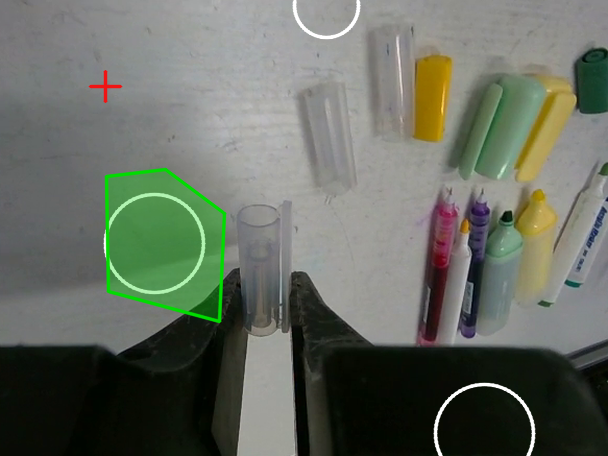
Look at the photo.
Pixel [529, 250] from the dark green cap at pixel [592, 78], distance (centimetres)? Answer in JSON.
{"value_cm": 9.6}
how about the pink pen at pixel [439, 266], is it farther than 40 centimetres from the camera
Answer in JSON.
{"value": false}
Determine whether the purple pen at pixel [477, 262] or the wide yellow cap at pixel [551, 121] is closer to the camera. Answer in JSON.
{"value": "wide yellow cap"}
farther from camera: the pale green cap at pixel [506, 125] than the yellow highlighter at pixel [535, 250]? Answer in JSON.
{"value": false}
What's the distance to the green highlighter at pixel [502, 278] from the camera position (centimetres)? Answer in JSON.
{"value_cm": 24.3}
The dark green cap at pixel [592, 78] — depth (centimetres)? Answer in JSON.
{"value_cm": 19.3}
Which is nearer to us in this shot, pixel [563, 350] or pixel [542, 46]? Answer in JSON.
{"value": "pixel [542, 46]"}
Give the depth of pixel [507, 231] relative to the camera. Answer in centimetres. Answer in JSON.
{"value_cm": 22.6}
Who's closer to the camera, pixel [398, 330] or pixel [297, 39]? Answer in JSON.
{"value": "pixel [297, 39]"}
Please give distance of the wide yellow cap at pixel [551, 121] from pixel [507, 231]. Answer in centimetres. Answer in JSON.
{"value_cm": 6.7}
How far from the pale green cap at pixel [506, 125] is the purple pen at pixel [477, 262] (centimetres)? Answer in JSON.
{"value_cm": 9.0}
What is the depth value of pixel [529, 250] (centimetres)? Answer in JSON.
{"value_cm": 24.3}
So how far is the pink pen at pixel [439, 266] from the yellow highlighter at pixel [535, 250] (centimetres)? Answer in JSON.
{"value_cm": 6.8}
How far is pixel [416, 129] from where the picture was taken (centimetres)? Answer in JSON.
{"value_cm": 16.5}
